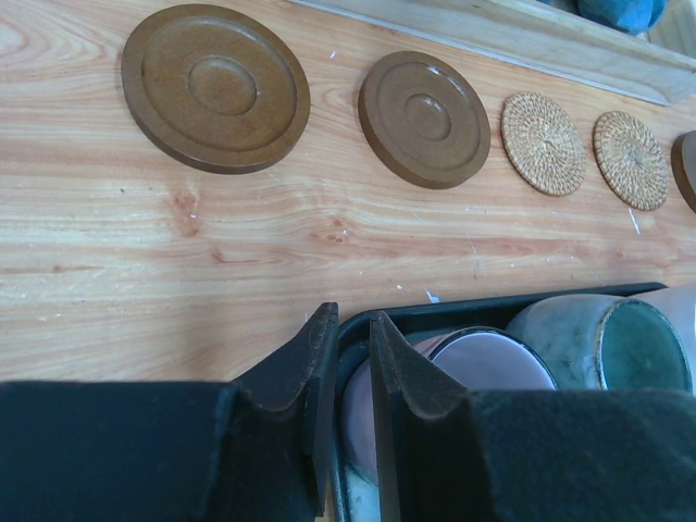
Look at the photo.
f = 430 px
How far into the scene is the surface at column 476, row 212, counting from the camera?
0.324m.
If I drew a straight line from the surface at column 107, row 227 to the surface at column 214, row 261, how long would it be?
0.056m.
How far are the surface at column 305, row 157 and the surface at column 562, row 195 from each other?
0.229m.
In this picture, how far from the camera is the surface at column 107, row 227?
0.219m.
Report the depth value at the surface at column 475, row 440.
0.035m.
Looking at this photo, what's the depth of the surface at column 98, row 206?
0.219m.
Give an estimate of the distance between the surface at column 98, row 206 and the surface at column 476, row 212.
0.250m.
